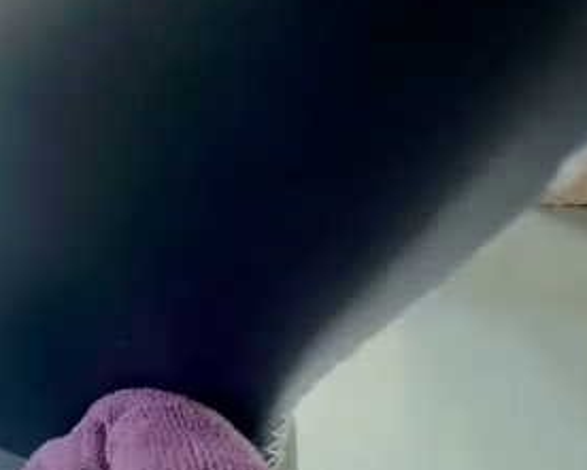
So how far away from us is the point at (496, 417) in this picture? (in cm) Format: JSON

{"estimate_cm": 54.6}

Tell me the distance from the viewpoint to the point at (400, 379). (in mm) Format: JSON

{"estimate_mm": 637}

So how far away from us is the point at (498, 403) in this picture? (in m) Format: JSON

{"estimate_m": 0.574}

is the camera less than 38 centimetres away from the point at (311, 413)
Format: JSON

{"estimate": false}

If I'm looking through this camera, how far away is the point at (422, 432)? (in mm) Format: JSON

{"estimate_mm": 532}

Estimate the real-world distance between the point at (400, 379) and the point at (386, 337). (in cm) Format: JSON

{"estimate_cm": 11.7}

